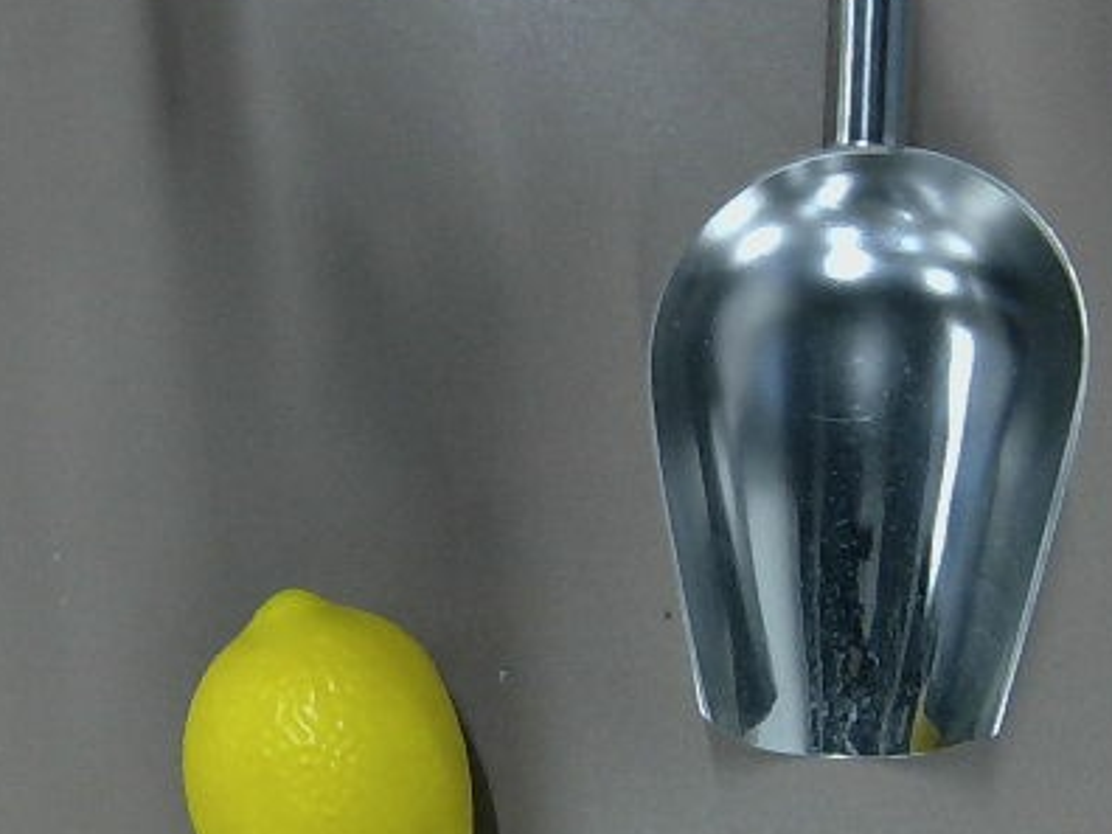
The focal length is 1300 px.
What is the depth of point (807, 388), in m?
0.295
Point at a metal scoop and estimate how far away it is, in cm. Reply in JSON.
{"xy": [869, 327], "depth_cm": 29.0}
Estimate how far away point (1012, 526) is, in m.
0.299
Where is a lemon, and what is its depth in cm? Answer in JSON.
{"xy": [327, 748], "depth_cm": 28.2}
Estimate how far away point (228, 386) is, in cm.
35.1
